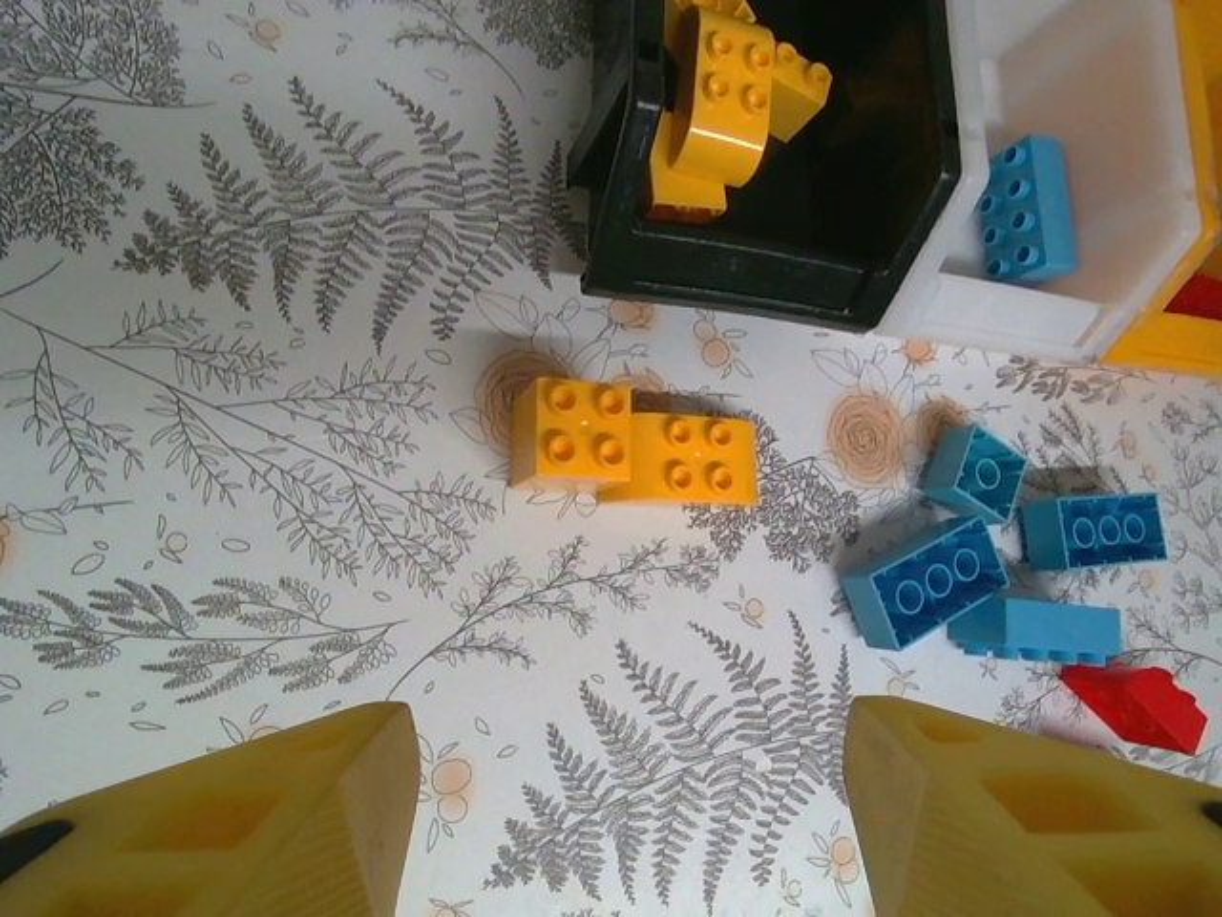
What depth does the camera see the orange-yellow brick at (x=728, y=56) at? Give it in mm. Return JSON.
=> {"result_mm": 271}
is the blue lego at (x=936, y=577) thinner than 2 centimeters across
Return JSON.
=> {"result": false}
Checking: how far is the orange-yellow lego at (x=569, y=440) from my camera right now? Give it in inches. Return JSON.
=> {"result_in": 9.0}
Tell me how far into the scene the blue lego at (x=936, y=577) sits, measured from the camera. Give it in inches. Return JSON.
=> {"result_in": 11.9}
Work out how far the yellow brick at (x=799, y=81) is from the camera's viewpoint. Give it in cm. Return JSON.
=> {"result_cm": 29.6}
